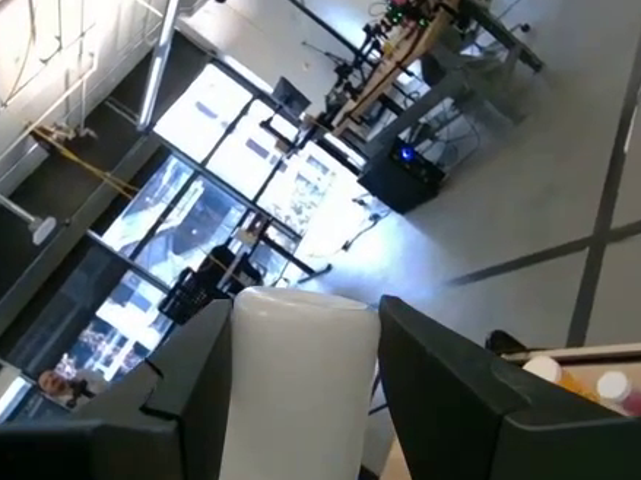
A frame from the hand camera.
quick q: the spot at (66, 145) farther from cam than the spot at (411, 206)? Reply YES or NO.
=> YES
Nearer to camera: the spot at (473, 317), or the spot at (173, 193)?
=> The spot at (473, 317)
What's the range from the camera to the spot at (35, 32)? Roughly is fine. Spell it out.
=> Three hundred twenty-six centimetres
